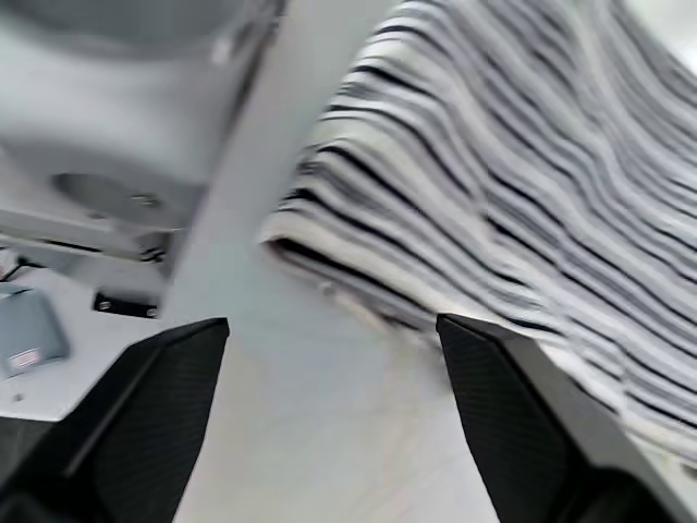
please estimate depth for the shirt at [468, 207]
12.8 centimetres
depth of point [503, 191]
13.6 centimetres
